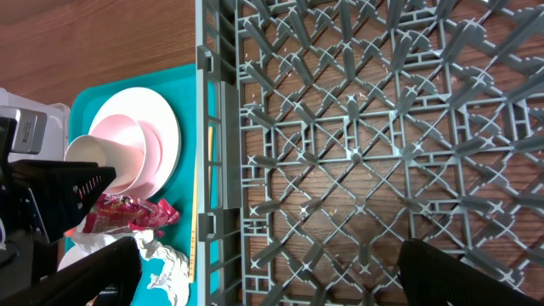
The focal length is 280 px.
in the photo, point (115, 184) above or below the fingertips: Above.
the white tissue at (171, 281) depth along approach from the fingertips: 7.9 in.
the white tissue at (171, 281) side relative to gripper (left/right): Left.
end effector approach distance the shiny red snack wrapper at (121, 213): 9.9 in.
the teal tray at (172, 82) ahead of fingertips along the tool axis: 14.9 in.
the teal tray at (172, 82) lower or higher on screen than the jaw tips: Higher.
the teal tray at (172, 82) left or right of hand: Left.
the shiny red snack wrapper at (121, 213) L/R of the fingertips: Left.
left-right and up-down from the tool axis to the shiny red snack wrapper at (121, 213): Left by 8.5 in; down by 6.9 in.
